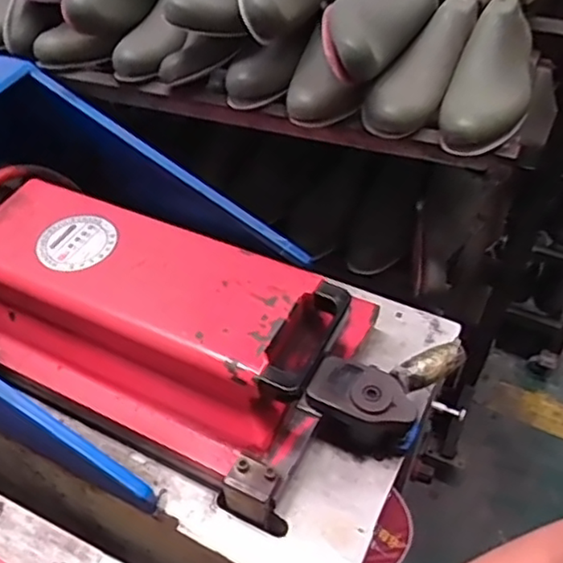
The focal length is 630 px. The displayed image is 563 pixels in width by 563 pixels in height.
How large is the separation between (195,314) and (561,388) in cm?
142.5

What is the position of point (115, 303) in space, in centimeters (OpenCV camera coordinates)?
(-18.1, 2.4, 67.8)

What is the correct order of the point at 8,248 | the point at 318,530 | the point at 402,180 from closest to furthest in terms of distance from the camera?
the point at 318,530
the point at 8,248
the point at 402,180

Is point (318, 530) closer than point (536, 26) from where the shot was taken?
Yes

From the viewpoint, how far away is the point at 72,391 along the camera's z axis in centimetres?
70.3

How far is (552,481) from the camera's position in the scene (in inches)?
63.79

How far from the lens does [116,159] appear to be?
89.4 centimetres

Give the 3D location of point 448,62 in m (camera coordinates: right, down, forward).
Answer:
(0.198, -0.261, 0.784)

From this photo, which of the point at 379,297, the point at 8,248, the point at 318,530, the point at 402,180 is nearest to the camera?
the point at 318,530

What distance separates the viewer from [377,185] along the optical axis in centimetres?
106.6

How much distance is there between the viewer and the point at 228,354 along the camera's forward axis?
2.061 ft

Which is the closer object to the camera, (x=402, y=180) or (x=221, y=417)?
(x=221, y=417)

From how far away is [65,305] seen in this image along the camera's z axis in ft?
2.233

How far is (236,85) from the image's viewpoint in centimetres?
80.6

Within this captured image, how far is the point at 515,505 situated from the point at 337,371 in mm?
1083

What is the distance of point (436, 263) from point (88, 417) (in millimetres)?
509

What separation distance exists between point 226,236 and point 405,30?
13.45 inches

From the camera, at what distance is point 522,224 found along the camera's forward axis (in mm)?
1549

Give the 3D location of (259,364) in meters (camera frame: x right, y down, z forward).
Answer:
(-0.022, 0.082, 0.622)

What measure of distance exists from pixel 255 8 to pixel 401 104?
0.200m

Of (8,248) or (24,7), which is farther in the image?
(24,7)

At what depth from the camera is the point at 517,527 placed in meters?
1.529

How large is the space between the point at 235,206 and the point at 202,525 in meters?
0.415
